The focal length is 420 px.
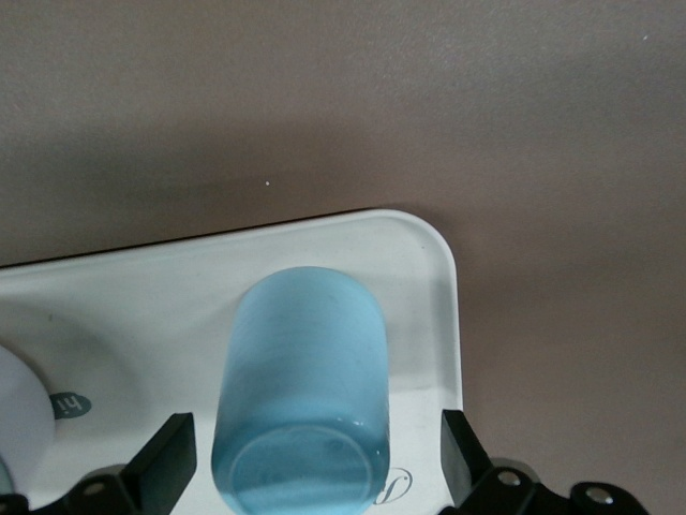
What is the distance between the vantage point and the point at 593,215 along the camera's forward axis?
19.6 centimetres

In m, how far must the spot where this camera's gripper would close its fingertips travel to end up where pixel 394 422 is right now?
0.079

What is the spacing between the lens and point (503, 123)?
7.04 inches

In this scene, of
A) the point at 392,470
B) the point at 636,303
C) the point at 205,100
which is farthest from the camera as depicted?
the point at 392,470

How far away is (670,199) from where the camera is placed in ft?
0.644

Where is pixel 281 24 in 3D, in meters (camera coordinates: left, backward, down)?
(0.025, -0.160, -0.092)

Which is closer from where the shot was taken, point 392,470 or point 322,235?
point 322,235

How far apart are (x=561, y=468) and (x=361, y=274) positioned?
7.19 inches

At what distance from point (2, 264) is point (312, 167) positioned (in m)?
0.146

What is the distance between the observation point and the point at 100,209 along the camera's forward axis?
7.10 inches

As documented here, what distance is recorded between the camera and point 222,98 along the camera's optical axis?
0.168 meters

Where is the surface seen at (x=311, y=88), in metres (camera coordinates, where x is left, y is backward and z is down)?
(0.014, -0.169, -0.071)

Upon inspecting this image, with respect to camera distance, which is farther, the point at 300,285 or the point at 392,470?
the point at 392,470

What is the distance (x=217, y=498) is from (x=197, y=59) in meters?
0.231

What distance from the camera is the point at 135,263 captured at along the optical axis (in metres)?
0.188

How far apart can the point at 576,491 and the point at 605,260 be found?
0.142m

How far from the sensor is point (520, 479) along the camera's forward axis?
0.337 feet

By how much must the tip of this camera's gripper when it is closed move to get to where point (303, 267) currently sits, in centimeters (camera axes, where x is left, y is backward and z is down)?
(0.9, -2.9, -6.0)

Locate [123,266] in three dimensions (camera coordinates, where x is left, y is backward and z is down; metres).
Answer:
(0.101, -0.188, 0.002)

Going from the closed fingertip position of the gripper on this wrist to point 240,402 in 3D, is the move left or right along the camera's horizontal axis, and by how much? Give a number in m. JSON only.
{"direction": "left", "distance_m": 0.023}

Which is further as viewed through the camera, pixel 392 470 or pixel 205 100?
pixel 392 470

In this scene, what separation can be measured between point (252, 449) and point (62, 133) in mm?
147

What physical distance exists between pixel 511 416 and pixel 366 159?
0.168 meters

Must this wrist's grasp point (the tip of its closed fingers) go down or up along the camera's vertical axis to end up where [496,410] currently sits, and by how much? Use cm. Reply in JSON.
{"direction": "down", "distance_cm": 2.2}

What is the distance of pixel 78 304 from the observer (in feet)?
0.632

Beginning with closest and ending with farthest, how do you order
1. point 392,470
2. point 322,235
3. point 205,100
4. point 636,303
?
1. point 205,100
2. point 322,235
3. point 636,303
4. point 392,470

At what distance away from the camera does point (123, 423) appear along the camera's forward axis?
0.712 ft
